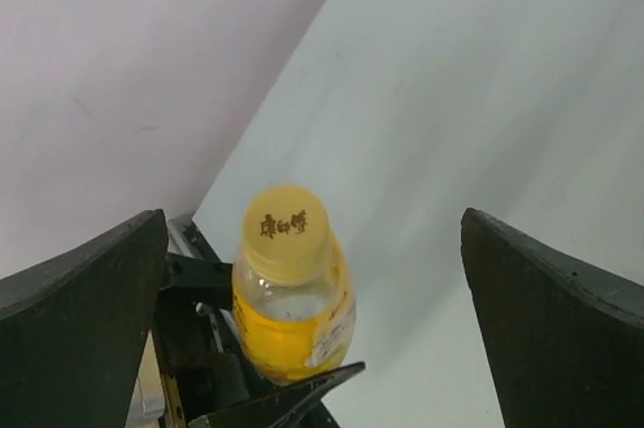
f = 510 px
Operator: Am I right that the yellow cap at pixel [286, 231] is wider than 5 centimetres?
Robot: No.
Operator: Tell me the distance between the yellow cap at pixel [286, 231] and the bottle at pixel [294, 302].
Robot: 3.7 centimetres
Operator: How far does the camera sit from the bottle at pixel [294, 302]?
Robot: Approximately 18.9 centimetres.
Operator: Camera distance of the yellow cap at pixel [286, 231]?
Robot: 16.7 centimetres or so.
